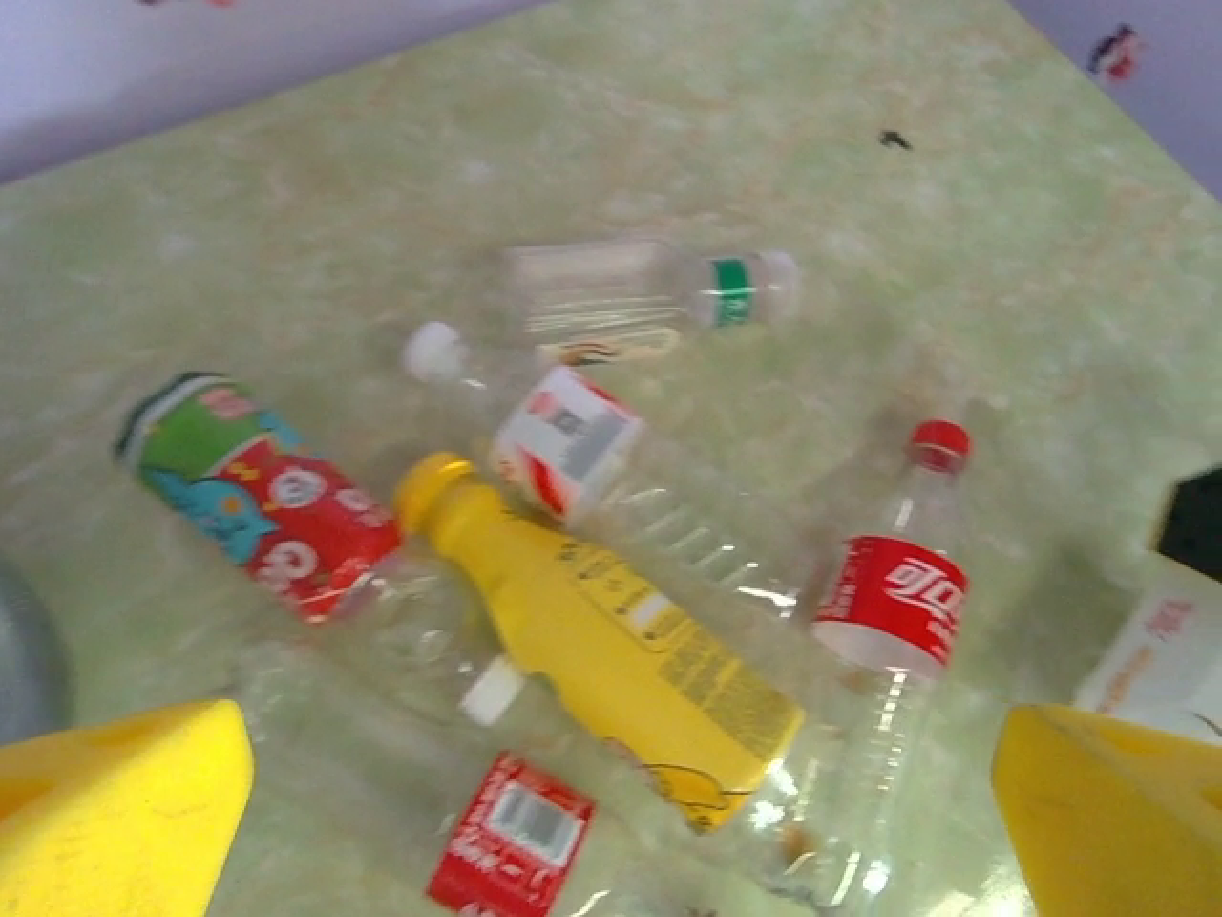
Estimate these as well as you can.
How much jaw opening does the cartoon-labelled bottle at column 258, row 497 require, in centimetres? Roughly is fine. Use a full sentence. A grasp on the cartoon-labelled bottle at column 258, row 497 requires a jaw opening of about 5 cm.
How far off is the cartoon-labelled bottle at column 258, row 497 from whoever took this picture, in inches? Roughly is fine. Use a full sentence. The depth of the cartoon-labelled bottle at column 258, row 497 is 13 in.
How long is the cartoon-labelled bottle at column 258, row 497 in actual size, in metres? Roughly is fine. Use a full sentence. End to end, the cartoon-labelled bottle at column 258, row 497 spans about 0.12 m.
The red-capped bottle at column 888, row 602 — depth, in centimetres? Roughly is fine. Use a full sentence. The distance from the camera to the red-capped bottle at column 888, row 602 is 34 cm.
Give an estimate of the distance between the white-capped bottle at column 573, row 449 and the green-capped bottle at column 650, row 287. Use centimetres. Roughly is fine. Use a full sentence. Measured point to point, the white-capped bottle at column 573, row 449 and the green-capped bottle at column 650, row 287 are 11 cm apart.
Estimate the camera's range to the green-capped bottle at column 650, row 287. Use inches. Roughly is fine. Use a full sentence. Relative to the camera, the green-capped bottle at column 650, row 287 sits at a depth of 16 in.
